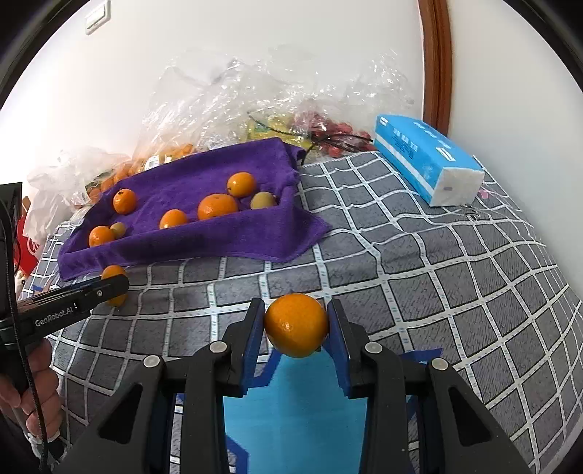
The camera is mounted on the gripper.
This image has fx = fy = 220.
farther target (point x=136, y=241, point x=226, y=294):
point x=136, y=241
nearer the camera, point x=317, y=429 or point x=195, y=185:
point x=317, y=429
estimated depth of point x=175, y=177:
33.8 cm
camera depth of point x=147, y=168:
38.5 cm
